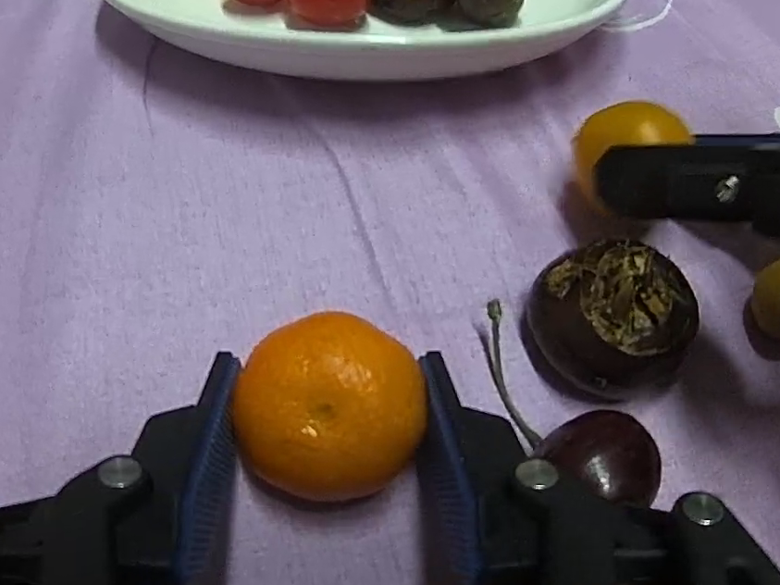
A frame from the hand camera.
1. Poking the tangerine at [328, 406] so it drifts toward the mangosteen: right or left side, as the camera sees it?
Left.
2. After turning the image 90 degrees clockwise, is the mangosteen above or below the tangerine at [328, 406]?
Below.
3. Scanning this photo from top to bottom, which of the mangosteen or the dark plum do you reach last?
The dark plum.
